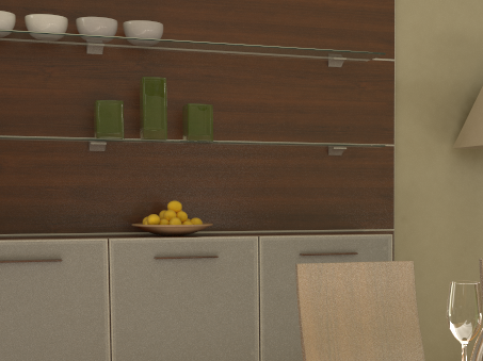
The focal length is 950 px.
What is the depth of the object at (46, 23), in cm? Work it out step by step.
Opposite edges: (25, 22), (67, 25)
Real size ~ 17.3 cm
Size in pixels = sqrt((67 - 25)**2 + (25 - 22)**2) = 42 px
Distance = focal length * real size / size in pixels = 950 * 17.3 / 42 = 391.3 cm
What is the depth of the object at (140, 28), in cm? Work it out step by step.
Opposite edges: (123, 28), (163, 30)
Real size ~ 16.7 cm
Size in pixels = sqrt((163 - 123)**2 + (30 - 28)**2) = 40 px
Distance = focal length * real size / size in pixels = 950 * 16.7 / 40 = 396.6 cm
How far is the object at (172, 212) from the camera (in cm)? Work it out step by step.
Opposite edges: (142, 222), (202, 221)
Real size ~ 25.4 cm
Size in pixels = sqrt((202 - 142)**2 + (222 - 221)**2) = 60 px
Distance = focal length * real size / size in pixels = 950 * 25.4 / 60 = 402.2 cm
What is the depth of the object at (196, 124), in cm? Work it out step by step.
Opposite edges: (197, 103), (197, 141)
Real size ~ 16.1 cm
Size in pixels = 141 - 103 = 38 px
Distance = focal length * real size / size in pixels = 950 * 16.1 / 38 = 402.5 cm
